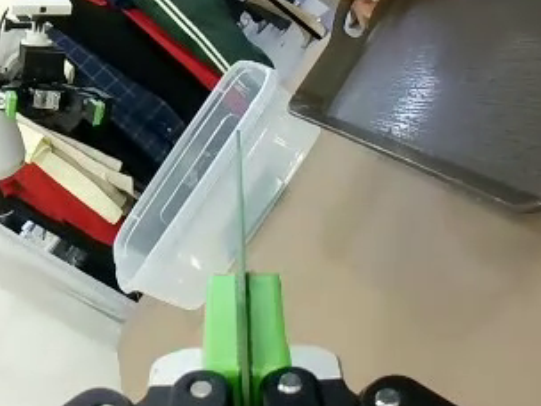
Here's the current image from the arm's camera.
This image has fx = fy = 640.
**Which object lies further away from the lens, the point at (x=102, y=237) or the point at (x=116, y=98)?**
The point at (x=102, y=237).

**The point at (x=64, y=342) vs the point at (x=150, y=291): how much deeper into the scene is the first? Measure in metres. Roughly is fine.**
Around 1.2 m.

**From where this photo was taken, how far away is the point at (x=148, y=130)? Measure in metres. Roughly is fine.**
Around 1.9 m.

